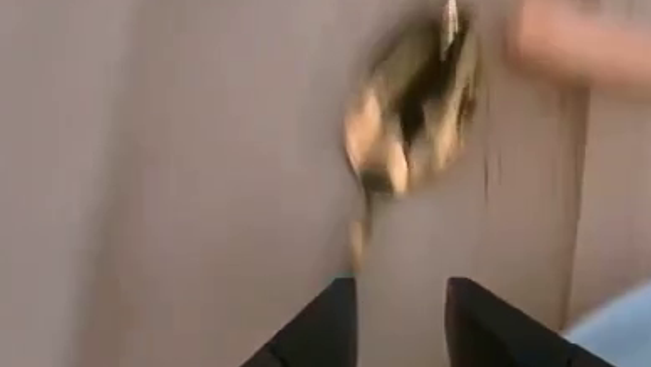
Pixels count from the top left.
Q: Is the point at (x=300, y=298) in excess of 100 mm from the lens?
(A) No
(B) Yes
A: B
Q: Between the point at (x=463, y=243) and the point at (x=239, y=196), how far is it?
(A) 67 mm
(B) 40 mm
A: A
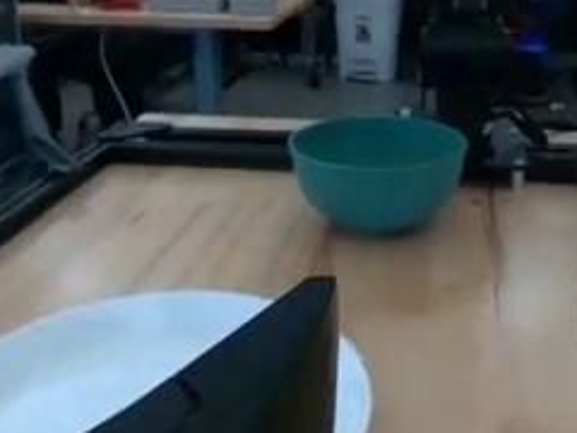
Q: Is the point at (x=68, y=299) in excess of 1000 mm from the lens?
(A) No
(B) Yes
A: A
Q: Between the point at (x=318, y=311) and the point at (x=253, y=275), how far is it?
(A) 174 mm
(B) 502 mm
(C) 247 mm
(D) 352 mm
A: B
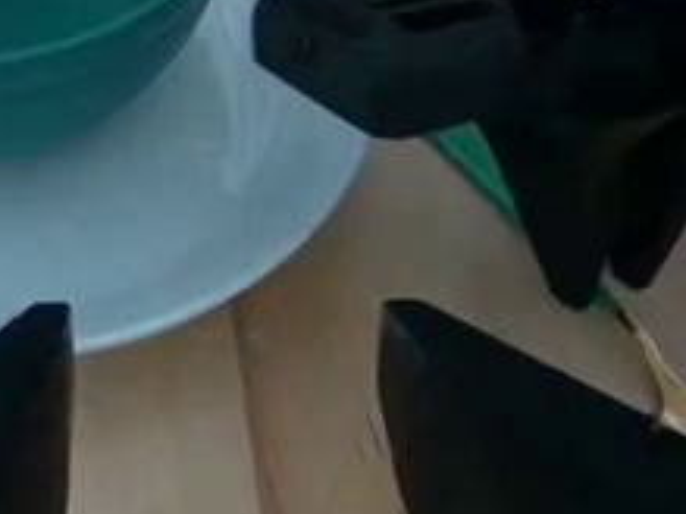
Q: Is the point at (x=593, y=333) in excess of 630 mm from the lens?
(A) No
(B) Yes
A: A
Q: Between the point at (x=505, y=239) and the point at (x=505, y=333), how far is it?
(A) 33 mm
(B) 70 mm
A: A
